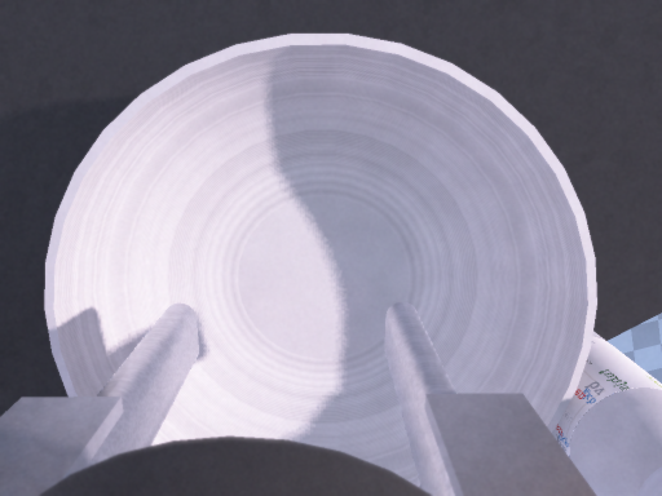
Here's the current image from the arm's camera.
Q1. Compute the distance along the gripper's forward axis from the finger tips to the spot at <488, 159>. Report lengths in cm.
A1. 2.7 cm

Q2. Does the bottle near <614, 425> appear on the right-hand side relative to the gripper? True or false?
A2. True

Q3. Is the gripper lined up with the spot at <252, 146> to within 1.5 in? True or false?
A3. False

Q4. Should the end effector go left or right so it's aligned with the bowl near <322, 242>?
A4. Right

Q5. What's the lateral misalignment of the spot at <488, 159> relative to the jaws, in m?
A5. Right by 0.069 m

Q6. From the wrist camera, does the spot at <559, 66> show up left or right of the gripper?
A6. Right

